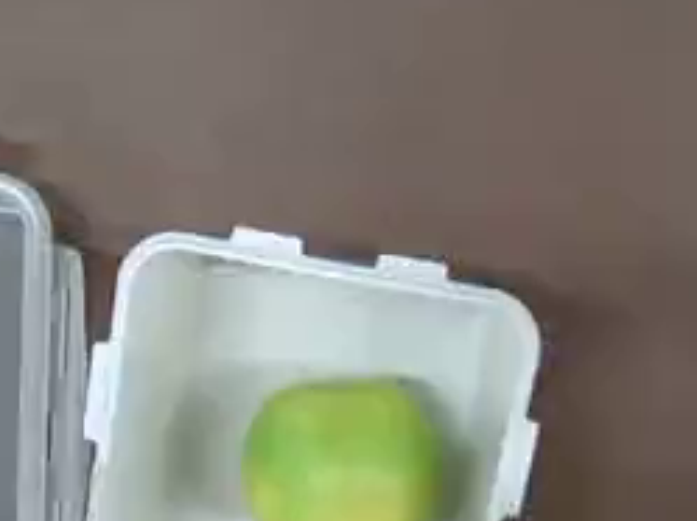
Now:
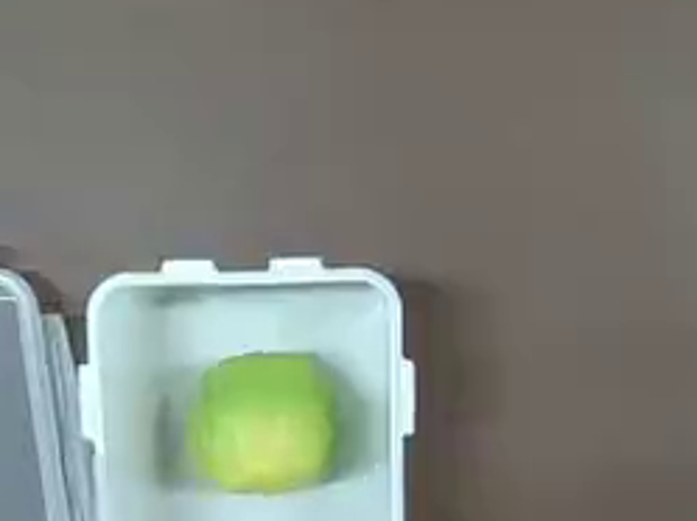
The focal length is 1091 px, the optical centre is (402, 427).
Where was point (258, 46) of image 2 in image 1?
out of view
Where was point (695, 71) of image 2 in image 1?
out of view
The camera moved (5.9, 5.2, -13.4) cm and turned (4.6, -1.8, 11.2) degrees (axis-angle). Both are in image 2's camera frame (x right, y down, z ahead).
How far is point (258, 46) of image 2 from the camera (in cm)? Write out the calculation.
In image 1: out of view, so can't triangulate
Estimated depth ≈ 59.6 cm
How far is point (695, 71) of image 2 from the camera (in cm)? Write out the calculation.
In image 1: out of view, so can't triangulate
Estimated depth ≈ 59.5 cm
